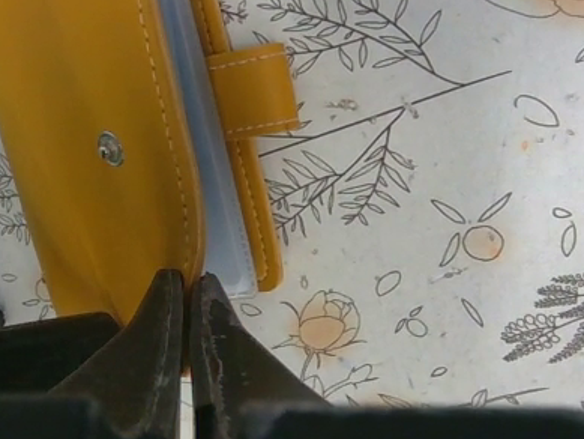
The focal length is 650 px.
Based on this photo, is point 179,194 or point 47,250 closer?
point 179,194

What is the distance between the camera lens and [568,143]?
15.9cm

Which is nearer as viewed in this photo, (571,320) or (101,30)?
(101,30)

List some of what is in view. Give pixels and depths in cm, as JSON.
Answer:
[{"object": "orange card holder", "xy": [99, 113], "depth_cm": 14.8}]

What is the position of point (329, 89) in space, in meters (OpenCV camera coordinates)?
(0.009, -0.033, 0.167)

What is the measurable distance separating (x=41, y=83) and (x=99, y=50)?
0.024 metres

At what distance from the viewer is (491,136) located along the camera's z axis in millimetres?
162

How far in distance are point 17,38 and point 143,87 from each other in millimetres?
43

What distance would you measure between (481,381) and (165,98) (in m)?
0.109

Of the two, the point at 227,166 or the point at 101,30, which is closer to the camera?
the point at 101,30

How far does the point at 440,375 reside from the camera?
180 millimetres

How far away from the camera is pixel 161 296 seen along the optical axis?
0.124 m

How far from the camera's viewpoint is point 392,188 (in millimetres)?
170

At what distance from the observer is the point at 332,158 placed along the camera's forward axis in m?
0.172

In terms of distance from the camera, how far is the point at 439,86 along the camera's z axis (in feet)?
0.530

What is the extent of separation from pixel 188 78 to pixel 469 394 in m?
0.110

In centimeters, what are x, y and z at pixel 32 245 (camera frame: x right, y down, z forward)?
(-8.4, 0.9, 20.0)

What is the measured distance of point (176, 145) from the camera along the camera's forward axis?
140mm
